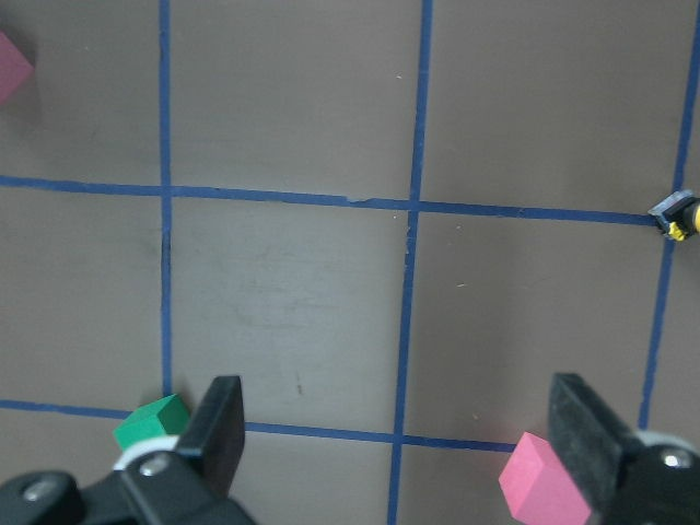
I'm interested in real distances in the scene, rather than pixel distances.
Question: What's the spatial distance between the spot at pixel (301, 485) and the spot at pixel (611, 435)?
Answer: 18.8 in

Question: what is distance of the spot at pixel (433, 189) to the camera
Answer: 18.6 in

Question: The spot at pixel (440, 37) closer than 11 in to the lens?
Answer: No

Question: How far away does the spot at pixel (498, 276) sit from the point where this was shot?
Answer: 19.0 in

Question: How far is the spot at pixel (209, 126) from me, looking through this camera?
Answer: 18.7 in

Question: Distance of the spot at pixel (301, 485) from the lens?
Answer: 20.8 in

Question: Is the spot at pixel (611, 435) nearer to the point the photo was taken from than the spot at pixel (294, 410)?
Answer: Yes

